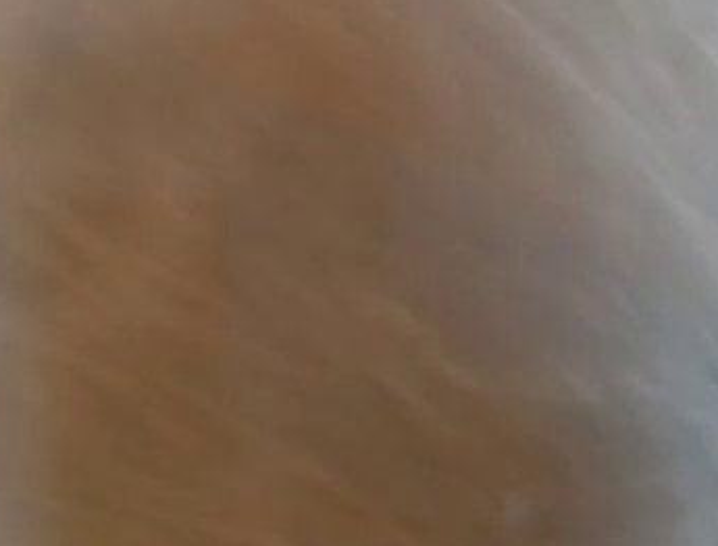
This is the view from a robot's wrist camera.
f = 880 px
<question>How far back from the lens is the point at (50, 294)? No need to be exact.</question>
<answer>10 centimetres or so.</answer>
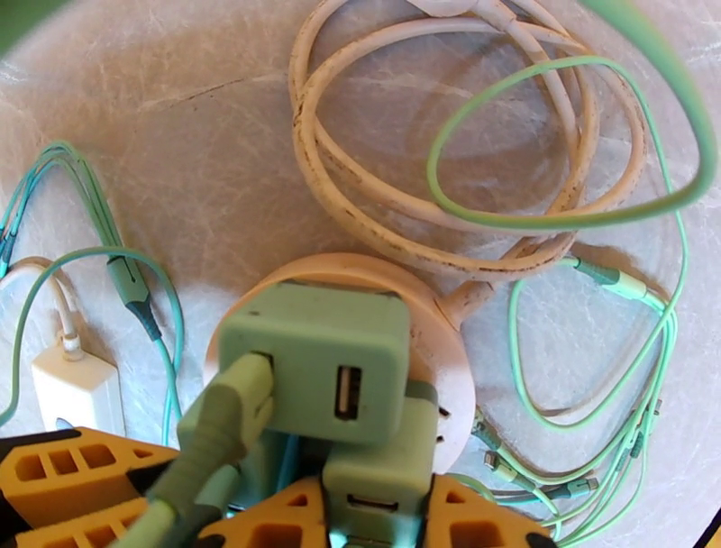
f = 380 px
<question>How far back from the lens is the point at (238, 318)? No need to be exact.</question>
<answer>7 centimetres or so.</answer>
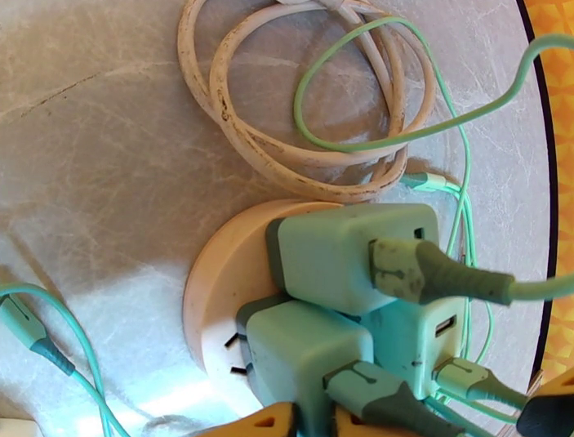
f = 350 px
<question>How far back from the lens is the point at (114, 420)? No need to be exact.</question>
<answer>11 centimetres or so.</answer>
